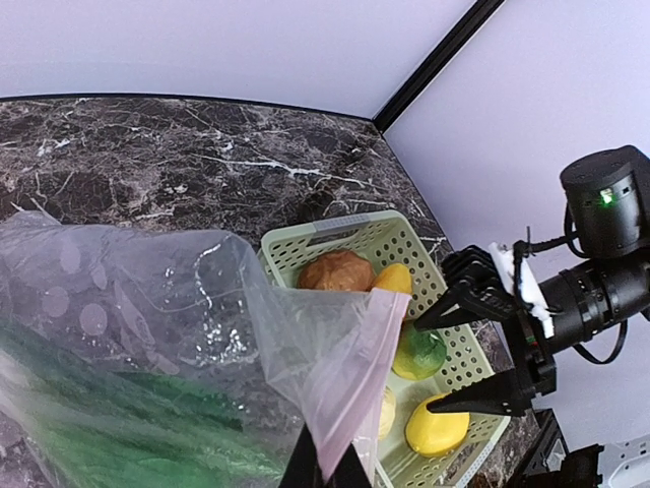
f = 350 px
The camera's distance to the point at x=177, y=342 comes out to 26 cm.
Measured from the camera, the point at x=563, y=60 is 45 cm away.
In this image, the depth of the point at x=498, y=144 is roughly 58 cm.
